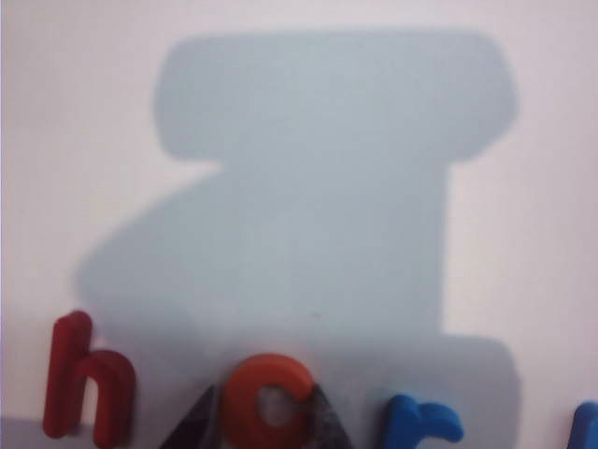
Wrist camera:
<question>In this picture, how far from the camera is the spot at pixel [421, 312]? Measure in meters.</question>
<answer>Approx. 0.094 m</answer>
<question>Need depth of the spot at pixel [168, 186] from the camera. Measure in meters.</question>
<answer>Approx. 0.097 m</answer>
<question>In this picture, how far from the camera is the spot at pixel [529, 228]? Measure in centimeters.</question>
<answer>Approx. 9.0 cm</answer>
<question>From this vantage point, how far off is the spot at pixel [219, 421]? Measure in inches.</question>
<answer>Approx. 3.7 in</answer>
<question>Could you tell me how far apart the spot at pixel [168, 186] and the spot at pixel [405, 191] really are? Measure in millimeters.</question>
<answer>Approx. 53 mm</answer>
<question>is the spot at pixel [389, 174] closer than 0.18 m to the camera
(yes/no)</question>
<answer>Yes</answer>
